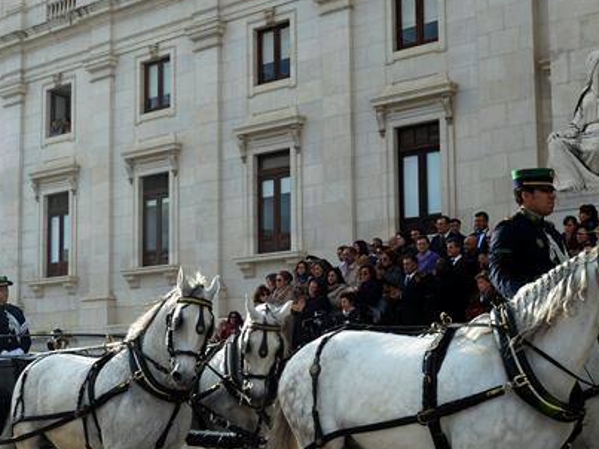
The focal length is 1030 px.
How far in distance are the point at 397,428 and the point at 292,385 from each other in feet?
3.56

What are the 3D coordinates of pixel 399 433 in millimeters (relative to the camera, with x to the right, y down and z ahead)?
(622, 1313, 6528)

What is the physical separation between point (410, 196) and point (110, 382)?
45.5ft

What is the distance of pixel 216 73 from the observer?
976 inches

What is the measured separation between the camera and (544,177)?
23.6ft

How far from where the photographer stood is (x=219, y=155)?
80.5 feet

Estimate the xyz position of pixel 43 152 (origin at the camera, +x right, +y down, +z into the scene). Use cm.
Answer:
(-720, -203, 2874)

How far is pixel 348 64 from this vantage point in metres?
22.5

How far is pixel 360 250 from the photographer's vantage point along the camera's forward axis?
18.1 meters

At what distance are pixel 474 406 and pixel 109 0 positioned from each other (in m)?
22.8

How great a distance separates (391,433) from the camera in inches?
259

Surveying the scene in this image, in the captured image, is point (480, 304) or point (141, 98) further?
point (141, 98)

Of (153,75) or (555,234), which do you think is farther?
(153,75)

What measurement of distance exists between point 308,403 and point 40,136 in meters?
23.2

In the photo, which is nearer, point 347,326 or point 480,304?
point 347,326

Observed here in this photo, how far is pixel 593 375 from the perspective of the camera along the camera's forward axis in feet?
20.8

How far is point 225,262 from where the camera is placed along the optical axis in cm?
2403

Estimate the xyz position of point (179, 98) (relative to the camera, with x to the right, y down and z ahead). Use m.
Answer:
(-3.00, -3.12, 25.63)

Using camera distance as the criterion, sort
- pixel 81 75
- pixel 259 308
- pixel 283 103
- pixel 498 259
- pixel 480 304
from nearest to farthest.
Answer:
pixel 498 259 → pixel 259 308 → pixel 480 304 → pixel 283 103 → pixel 81 75

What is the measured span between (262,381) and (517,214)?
2749 millimetres

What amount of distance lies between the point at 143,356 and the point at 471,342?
2.91 meters

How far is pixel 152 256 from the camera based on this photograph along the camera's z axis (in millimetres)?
25923

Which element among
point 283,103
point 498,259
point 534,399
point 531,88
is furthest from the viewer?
point 283,103
